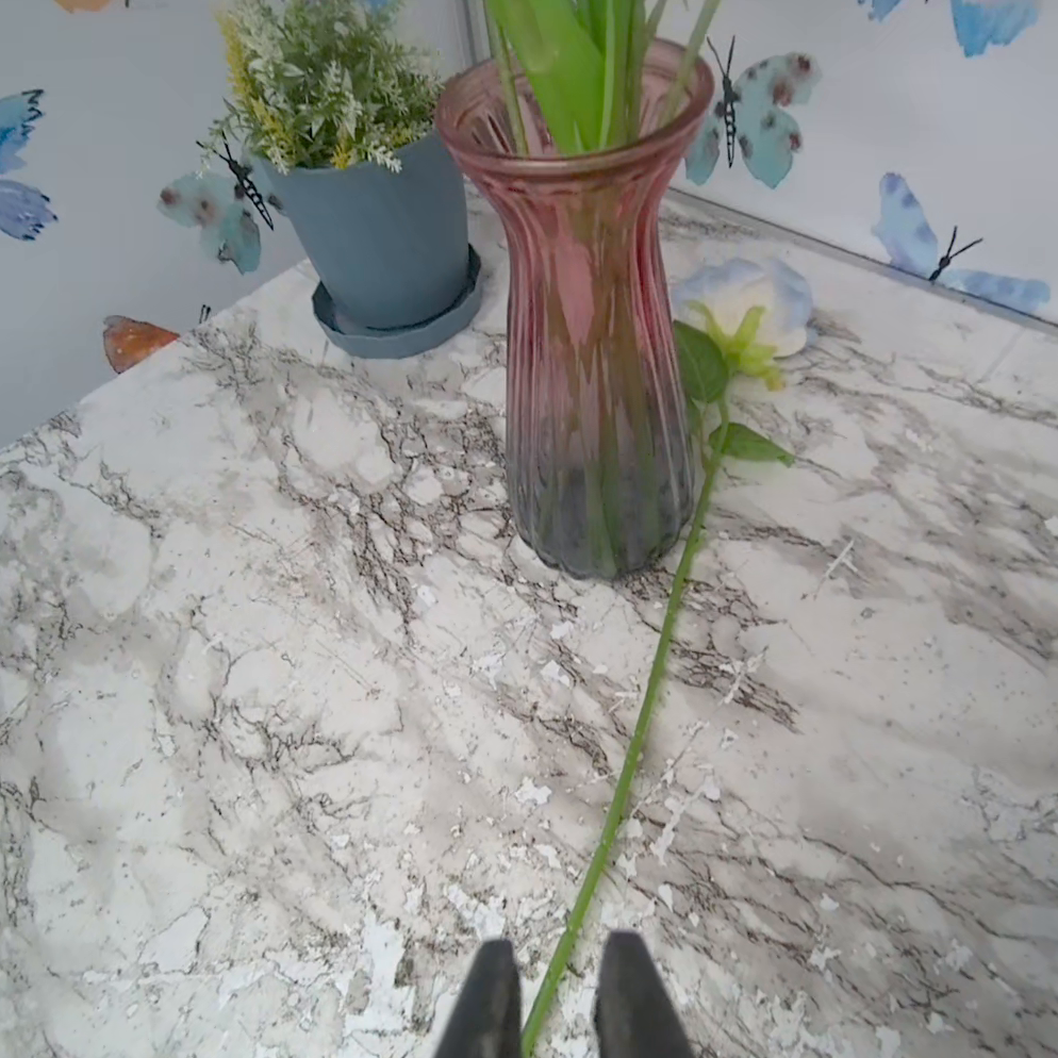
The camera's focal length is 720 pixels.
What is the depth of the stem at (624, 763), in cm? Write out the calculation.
Physical size: about 31.3 cm
Edges: (534, 1052), (723, 450)
Size in pixels = sqrt((723 - 534)^2 + (1052 - 450)^2) = 631 px
Distance from the camera = focal length * physical size / size in pixels = 720 * 31.3 / 631 = 35.7 cm
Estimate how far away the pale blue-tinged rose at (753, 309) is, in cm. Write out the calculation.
Physical size: about 7.6 cm
Edges: (706, 267), (799, 350)
Size in pixels = sqrt((799 - 706)^2 + (350 - 267)^2) = 125 px
Distance from the camera = focal length * physical size / size in pixels = 720 * 7.6 / 125 = 43.8 cm
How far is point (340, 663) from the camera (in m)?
0.39
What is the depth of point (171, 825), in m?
0.35
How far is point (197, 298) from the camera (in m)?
0.64
